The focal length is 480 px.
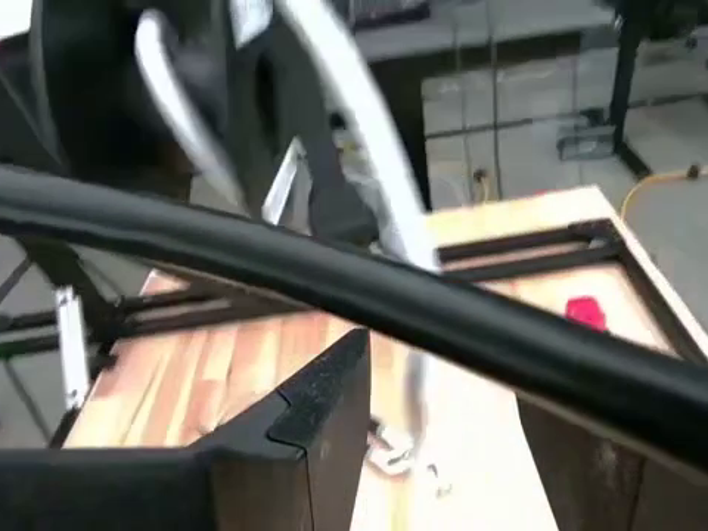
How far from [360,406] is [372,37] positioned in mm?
925

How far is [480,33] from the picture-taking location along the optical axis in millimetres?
815

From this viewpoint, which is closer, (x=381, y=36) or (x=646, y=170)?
(x=381, y=36)

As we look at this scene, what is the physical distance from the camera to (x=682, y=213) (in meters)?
1.84

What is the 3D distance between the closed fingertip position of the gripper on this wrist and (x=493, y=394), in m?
0.45

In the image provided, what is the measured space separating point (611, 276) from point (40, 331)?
33.13 inches

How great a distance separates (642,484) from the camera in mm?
55

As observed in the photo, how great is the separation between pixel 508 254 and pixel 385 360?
24.4cm

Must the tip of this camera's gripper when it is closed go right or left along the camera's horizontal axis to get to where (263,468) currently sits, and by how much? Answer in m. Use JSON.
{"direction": "left", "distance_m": 0.030}

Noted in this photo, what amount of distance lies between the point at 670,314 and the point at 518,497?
11.35 inches

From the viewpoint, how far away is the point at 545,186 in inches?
86.17

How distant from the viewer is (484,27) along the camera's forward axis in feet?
2.71

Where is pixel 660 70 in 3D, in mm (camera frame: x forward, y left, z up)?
(2888, -1989, 1273)

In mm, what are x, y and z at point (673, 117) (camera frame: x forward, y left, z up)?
(2423, -1745, 812)

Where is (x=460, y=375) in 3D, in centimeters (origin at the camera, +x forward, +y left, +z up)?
(54.5, -12.6, -12.8)

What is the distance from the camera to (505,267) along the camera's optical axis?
654 millimetres

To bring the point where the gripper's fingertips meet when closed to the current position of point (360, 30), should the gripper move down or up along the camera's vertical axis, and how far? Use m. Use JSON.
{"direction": "up", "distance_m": 0.480}

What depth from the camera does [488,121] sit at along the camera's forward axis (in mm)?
2795

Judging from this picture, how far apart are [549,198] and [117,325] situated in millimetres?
692

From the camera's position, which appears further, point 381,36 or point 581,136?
point 581,136

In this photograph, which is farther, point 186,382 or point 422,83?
point 422,83

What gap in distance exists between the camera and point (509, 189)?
2231 mm

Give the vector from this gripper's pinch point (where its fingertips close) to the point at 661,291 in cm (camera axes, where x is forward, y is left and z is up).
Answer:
(44.5, -36.0, -1.3)

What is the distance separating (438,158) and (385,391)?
2193 mm

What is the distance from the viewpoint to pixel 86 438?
59.8 cm

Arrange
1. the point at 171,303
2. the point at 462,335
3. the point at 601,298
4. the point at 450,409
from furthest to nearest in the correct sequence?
1. the point at 171,303
2. the point at 601,298
3. the point at 450,409
4. the point at 462,335

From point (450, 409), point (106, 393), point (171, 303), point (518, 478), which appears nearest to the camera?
point (518, 478)
